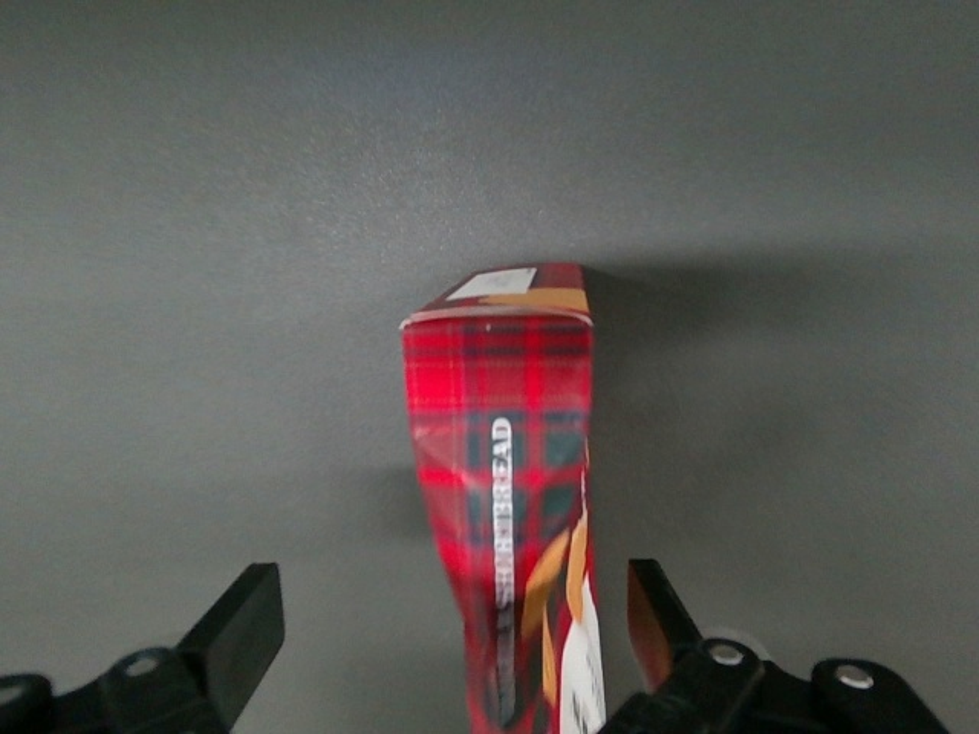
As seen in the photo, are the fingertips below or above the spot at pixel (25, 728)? above
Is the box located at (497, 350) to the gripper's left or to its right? right
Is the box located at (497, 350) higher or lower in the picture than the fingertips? higher
